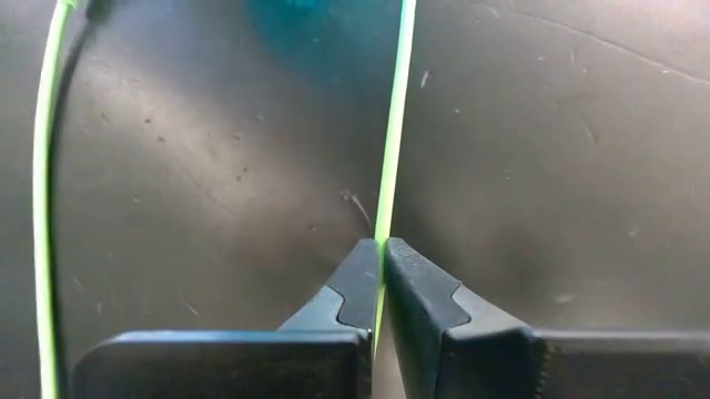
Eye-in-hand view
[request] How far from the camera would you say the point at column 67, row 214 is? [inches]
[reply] 6.1 inches from the camera.
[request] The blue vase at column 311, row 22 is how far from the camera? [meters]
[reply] Close to 0.146 meters.
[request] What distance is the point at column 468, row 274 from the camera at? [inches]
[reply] That's 5.3 inches.
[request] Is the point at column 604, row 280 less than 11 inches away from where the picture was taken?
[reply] Yes.
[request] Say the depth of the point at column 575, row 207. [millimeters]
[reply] Maybe 131 millimeters.
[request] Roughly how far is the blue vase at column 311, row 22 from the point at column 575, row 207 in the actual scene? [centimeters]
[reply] About 12.5 centimeters apart.
